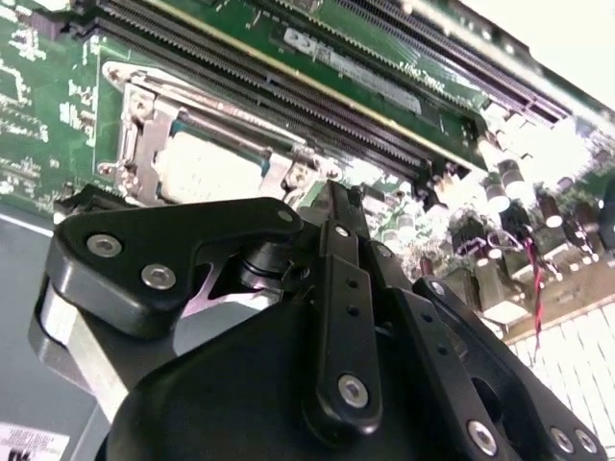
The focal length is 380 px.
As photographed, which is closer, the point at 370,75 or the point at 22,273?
the point at 370,75

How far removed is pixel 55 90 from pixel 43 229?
0.325ft

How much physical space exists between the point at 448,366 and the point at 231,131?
0.388ft

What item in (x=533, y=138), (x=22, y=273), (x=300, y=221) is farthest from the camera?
(x=22, y=273)

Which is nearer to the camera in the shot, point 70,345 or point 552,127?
point 70,345

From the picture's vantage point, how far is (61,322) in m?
0.073

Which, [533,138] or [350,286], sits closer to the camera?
[350,286]

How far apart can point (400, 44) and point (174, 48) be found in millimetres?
77

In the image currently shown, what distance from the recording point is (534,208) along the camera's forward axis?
0.548 ft

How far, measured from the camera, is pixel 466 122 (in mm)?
134

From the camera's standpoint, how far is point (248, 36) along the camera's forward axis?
10.0 cm

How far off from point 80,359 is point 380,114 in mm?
93

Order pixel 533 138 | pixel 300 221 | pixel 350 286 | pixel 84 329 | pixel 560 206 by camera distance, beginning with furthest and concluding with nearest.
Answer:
pixel 560 206 → pixel 533 138 → pixel 300 221 → pixel 350 286 → pixel 84 329

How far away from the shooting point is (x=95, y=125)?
0.164 metres

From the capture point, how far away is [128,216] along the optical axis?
8.2cm

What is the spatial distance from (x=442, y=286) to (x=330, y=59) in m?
0.078

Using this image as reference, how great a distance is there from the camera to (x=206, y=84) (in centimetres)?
14.0

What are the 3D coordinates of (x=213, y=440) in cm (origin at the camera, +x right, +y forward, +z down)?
(-1.3, 5.3, 3.0)

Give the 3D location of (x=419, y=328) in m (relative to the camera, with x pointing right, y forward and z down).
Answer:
(0.025, 0.085, 0.023)

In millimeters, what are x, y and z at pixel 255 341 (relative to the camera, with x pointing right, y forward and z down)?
(-10, 72, 22)

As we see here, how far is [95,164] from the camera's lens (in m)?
0.182

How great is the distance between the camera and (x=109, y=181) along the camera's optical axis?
7.50 inches

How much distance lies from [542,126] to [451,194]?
4.1cm
